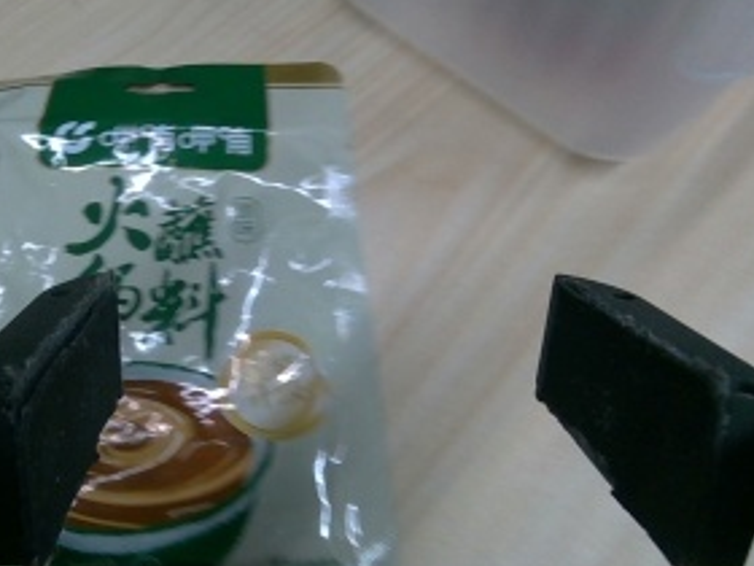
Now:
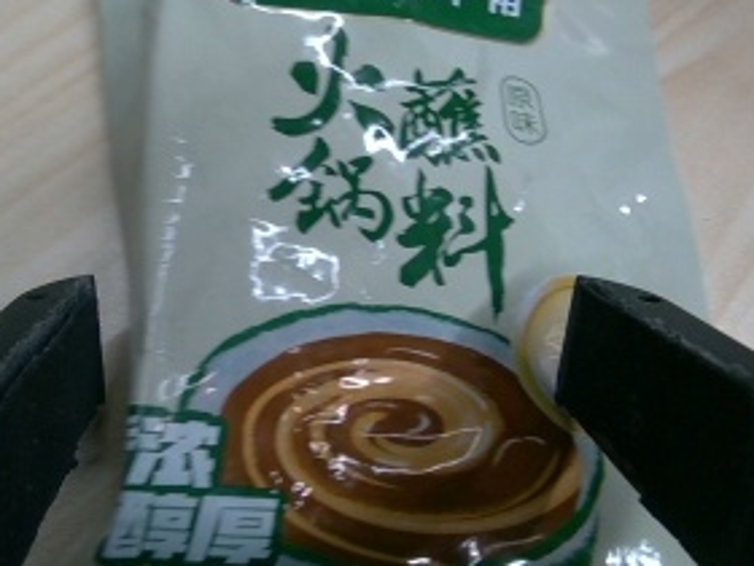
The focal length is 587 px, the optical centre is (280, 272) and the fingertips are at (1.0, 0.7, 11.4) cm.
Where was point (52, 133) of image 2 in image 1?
out of view
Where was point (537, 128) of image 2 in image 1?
[253, 231]
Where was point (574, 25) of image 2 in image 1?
[291, 157]
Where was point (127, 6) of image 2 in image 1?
out of view
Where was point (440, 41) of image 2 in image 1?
[190, 178]
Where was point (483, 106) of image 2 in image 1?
[215, 220]
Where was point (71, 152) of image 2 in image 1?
out of view
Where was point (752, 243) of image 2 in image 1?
[416, 297]
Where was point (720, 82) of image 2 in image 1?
[404, 181]
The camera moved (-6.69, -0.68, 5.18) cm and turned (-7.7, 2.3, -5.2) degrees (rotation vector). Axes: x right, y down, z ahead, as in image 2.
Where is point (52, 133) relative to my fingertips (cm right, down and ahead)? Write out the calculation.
Match in image 1: out of view, so can't triangulate
Depth ≈ 12.3 cm
Right of the camera = (x - centre x) * depth / focal length = (52 - 280) * 12.3 / 587 = -4.8 cm
Down from the camera = (y - centre y) * depth / focal length = (133 - 272) * 12.3 / 587 = -2.9 cm
Offset = (right, down, depth) - fingertips = (-4.8, -2.9, 12.3) - (1.0, 0.7, 11.4) = (-5.8, -3.6, 0.9) cm
If I closed now, would that point be between the fingertips? no
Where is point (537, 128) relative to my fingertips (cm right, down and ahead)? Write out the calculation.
Match in image 1: (253, 231)
Lens distortion: small
With the camera's turn undone = (253, 231) rotated by (7.7, -2.3, 5.2) degrees = (236, 147)
Shift in x = 236 - 537 = -301 px
Pixels from centre = 236 - 280 = -44 px
Depth = (focal length * move right - pixels from centre * move ahead) / shift = (587 * (-6.69) - (-44) * 5.18) / (-301) = (-3927.03 - (-227.92)) / (-301) = -3699.11 / (-301) = 12.3 cm
Right of the camera = (x - centre x) * depth / focal length = (537 - 280) * 12.3 / 587 = 5.4 cm
Down from the camera = (y - centre y) * depth / focal length = (128 - 272) * 12.3 / 587 = -3.0 cm
Offset = (right, down, depth) - fingertips = (5.4, -3.0, 12.3) - (1.0, 0.7, 11.4) = (4.4, -3.7, 0.9) cm
If I closed now, would that point be between the fingertips? no
